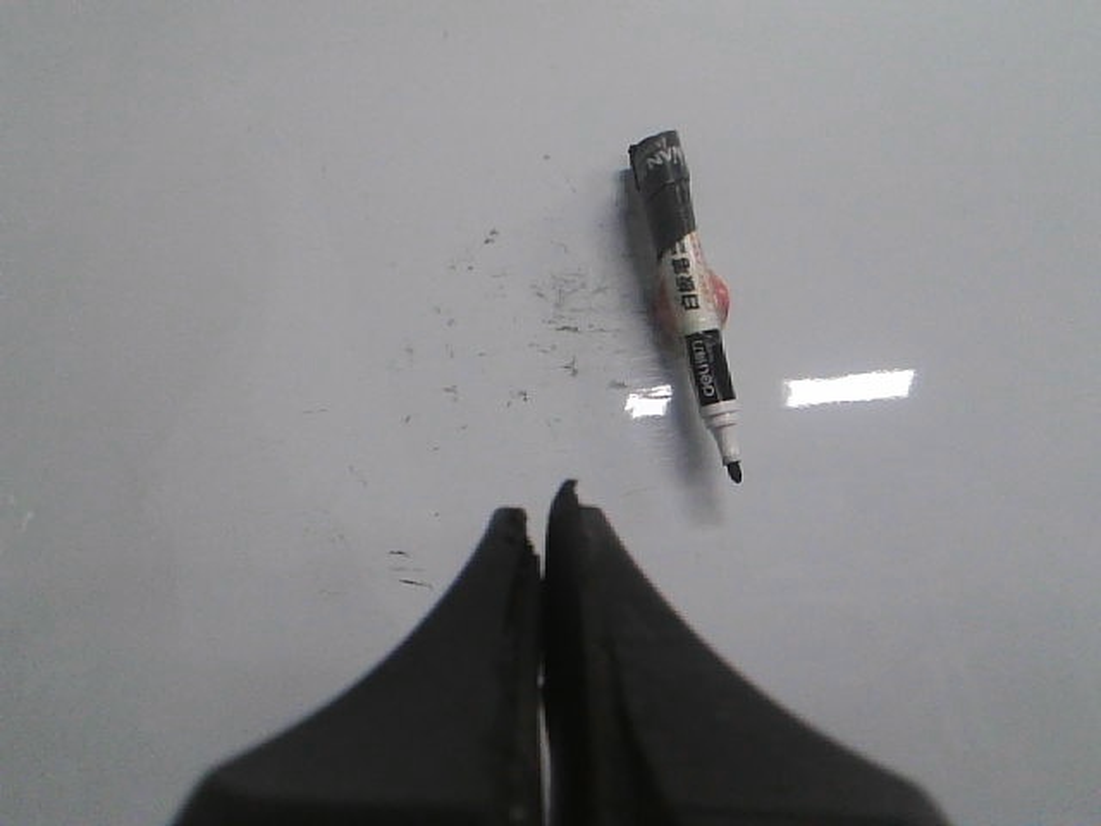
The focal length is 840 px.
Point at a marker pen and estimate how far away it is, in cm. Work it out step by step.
Position in the image: (659, 167)
Endpoints: (652, 136), (731, 478)
Apparent span = √((731 - 652)² + (478 - 136)²) = 351 px
Physical span ≈ 13.7 cm
Depth = focal length × physical span / apparent span = 840 × 13.7 / 351 = 32.8 cm
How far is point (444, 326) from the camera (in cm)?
35.5
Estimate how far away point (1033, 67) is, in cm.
35.2
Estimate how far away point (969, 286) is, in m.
0.34
